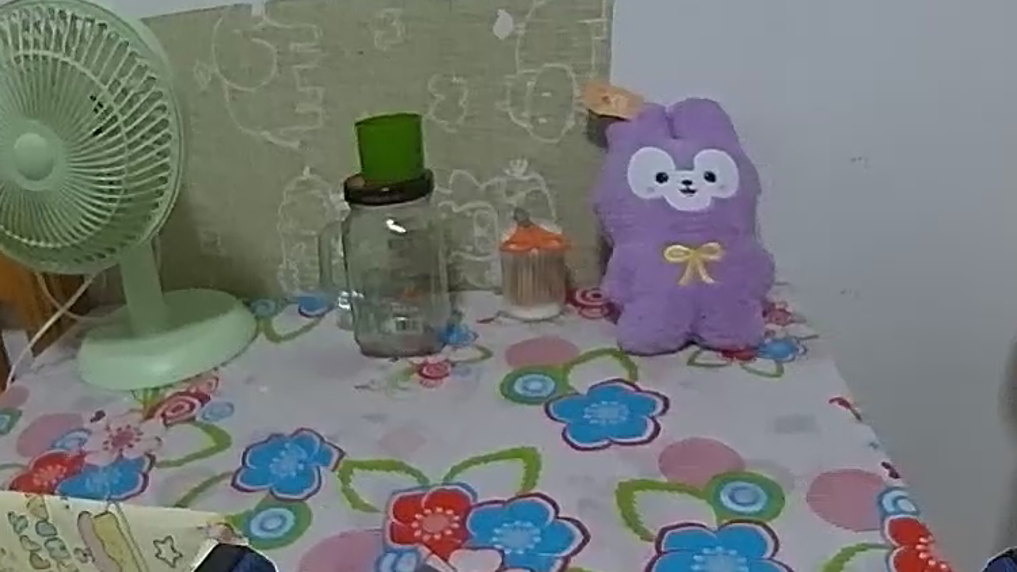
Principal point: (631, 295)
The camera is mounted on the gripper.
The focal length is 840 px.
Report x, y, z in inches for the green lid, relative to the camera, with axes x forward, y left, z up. (23.6, 7.0, 5.1)
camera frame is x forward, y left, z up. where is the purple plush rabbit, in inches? (25.3, -1.9, 1.4)
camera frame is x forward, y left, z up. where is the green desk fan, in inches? (18.3, 15.3, 5.3)
